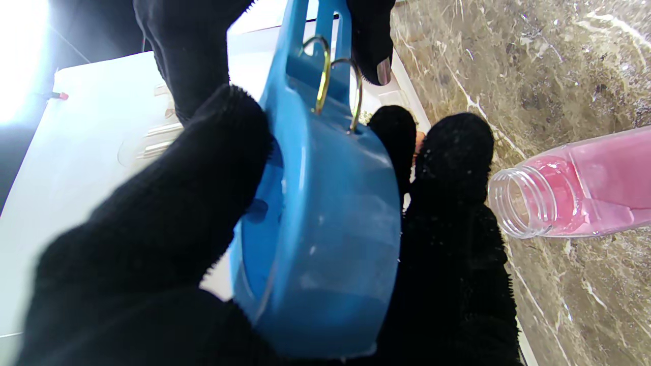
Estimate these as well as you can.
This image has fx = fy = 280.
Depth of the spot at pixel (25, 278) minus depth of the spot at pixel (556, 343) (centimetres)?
28.8

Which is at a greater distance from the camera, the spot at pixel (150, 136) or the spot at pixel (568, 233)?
spot at pixel (150, 136)

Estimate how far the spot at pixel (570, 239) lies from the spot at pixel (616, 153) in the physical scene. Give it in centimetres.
19.3

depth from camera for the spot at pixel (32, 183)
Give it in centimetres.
79.3

